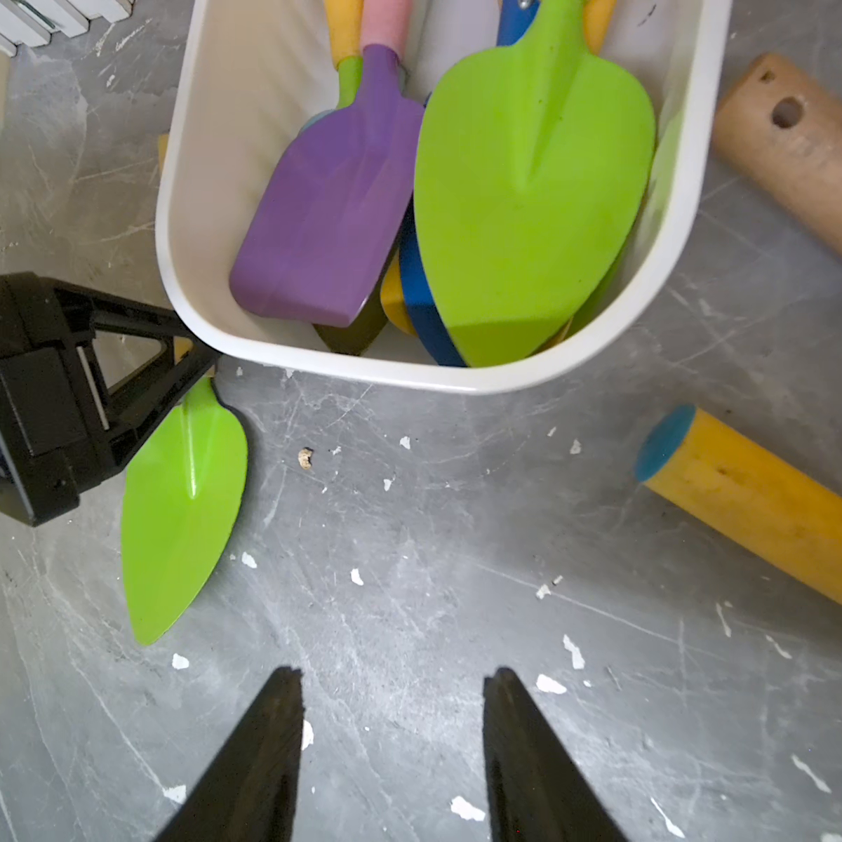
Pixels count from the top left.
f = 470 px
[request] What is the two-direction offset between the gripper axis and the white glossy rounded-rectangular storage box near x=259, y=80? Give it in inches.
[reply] Left 2.0 in and up 4.6 in
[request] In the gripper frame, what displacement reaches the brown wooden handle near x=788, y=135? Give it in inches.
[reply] Right 4.2 in, up 3.8 in and forward 3.2 in
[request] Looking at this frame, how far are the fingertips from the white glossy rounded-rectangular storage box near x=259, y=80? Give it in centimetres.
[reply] 20.9 cm
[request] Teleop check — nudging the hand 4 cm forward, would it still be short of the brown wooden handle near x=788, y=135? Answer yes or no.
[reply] Yes
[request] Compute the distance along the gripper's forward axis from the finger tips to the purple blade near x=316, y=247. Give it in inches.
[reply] 4.8 in
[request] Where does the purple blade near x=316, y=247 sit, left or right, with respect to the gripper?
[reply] Left
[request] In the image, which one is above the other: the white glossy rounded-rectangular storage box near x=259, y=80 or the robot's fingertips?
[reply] The white glossy rounded-rectangular storage box near x=259, y=80
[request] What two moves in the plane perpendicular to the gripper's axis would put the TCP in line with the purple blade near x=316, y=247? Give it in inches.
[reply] Left 1.0 in and up 2.5 in
